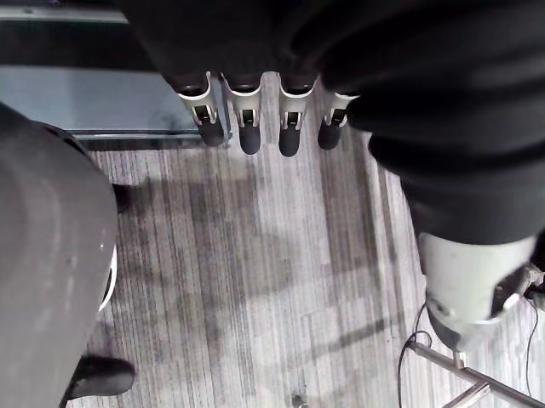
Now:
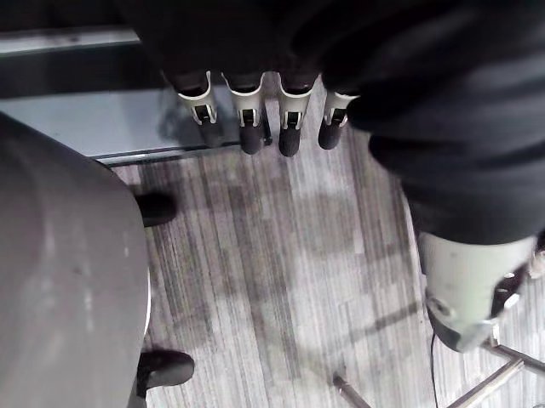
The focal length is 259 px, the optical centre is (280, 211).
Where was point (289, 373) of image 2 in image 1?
[243, 390]
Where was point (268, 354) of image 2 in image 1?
[220, 367]
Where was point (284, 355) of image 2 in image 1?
[239, 369]
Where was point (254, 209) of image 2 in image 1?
[215, 209]
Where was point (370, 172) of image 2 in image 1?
[339, 182]
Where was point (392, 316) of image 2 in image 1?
[357, 332]
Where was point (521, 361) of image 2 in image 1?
[487, 385]
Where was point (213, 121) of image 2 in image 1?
on the gripper
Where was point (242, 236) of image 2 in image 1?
[200, 237]
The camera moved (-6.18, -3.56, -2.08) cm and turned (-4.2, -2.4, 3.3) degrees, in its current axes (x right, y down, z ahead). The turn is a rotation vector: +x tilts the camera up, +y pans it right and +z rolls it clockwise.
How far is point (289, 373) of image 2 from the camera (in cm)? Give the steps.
Same point in image 1: (243, 390)
Lens distortion: small
Corrected for the turn = (243, 390) rotated by (4.2, 2.4, -3.3) degrees = (265, 364)
Shift in x = 265 - 289 = -24 px
Pixels from centre = 265 - 280 = -15 px
Depth = (focal length * move right - pixels from centre * move ahead) / shift = (259 * (-6.18) - (-15) * (-2.08)) / (-24) = (-1600.62 - 31.2) / (-24) = -1631.82 / (-24) = 68.0 cm
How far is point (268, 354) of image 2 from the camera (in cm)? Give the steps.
Same point in image 1: (220, 367)
Lens distortion: small
Corrected for the turn = (220, 367) rotated by (4.2, 2.4, -3.3) degrees = (242, 344)
Shift in x = 242 - 268 = -26 px
Pixels from centre = 242 - 280 = -38 px
Depth = (focal length * move right - pixels from centre * move ahead) / shift = (259 * (-6.18) - (-38) * (-2.08)) / (-26) = (-1600.62 - 79.04) / (-26) = -1679.66 / (-26) = 64.6 cm
